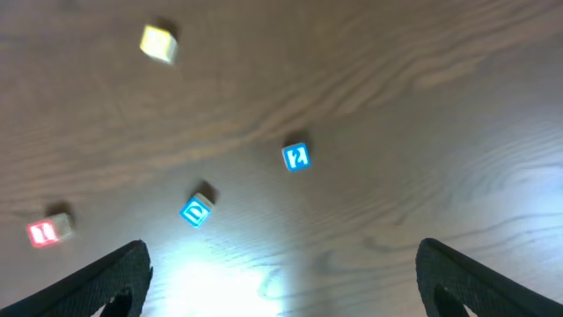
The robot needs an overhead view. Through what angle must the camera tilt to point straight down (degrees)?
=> 6°
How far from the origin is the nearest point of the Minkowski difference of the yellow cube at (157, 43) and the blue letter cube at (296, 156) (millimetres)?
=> 185 mm
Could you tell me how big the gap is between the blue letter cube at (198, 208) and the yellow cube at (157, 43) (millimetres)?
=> 176 mm
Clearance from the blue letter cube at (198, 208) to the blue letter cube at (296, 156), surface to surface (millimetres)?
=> 111 mm
